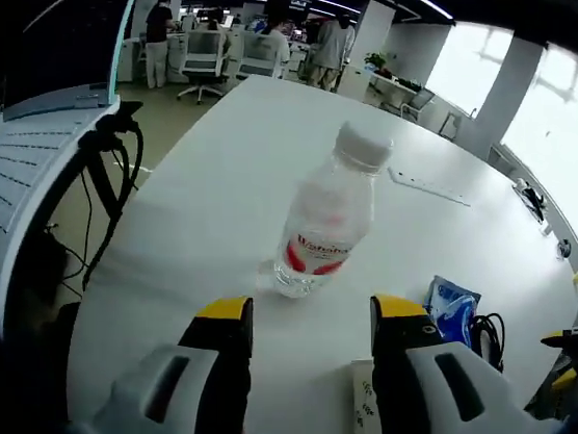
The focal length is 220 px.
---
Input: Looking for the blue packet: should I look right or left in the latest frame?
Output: right
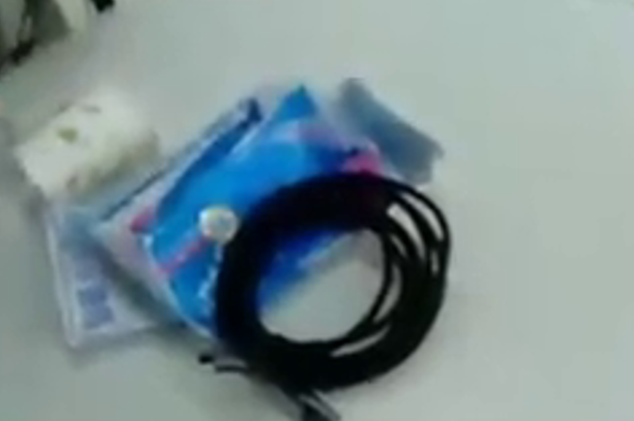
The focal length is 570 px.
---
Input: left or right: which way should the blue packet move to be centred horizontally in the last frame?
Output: right
